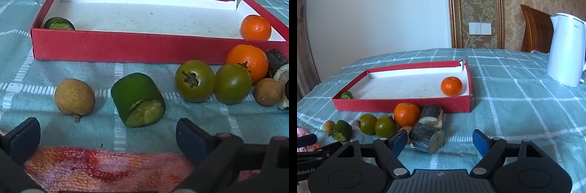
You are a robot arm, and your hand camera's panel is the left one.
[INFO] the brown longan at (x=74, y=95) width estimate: 3 centimeters
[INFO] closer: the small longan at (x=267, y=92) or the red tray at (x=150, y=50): the small longan
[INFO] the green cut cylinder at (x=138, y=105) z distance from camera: 16 centimeters
